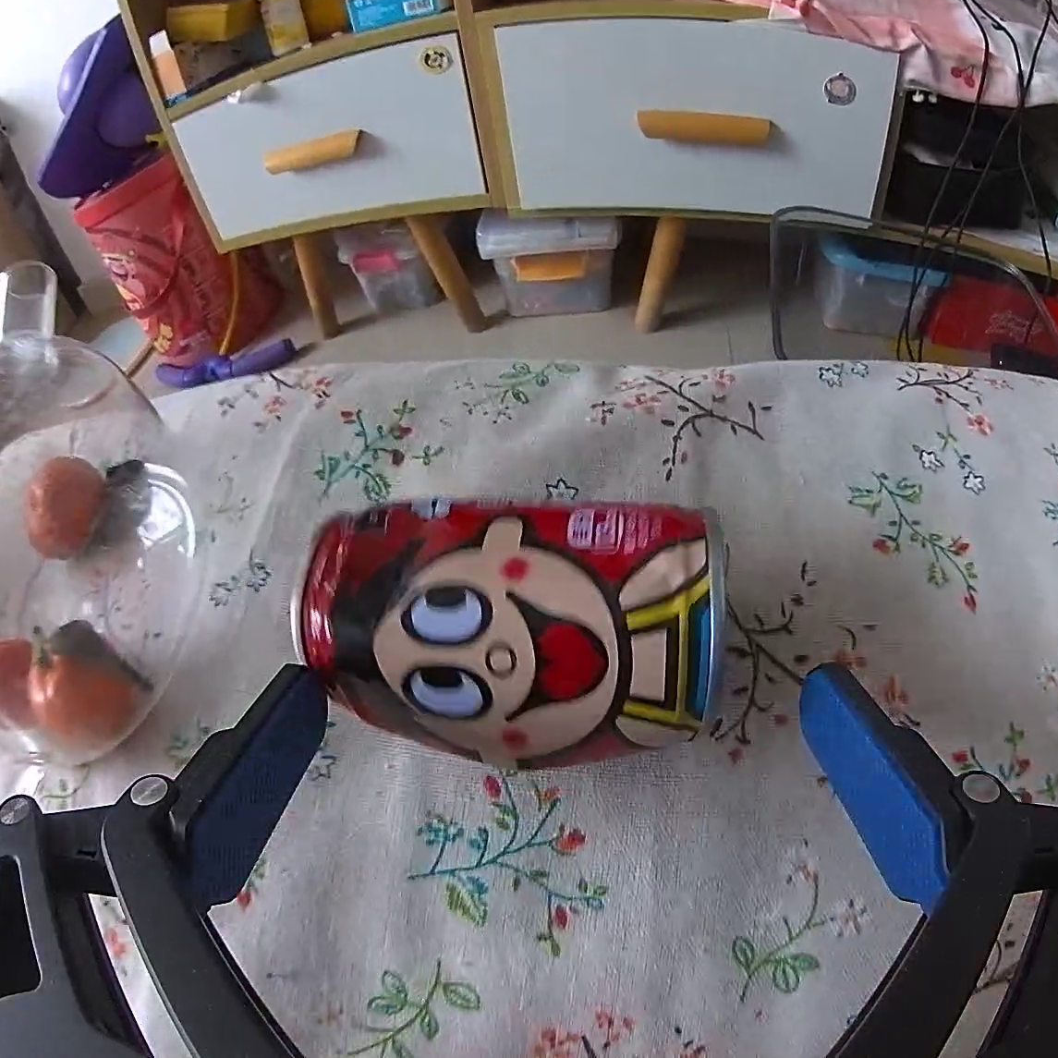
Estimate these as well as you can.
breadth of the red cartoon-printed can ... 51 mm
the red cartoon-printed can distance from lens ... 95 mm
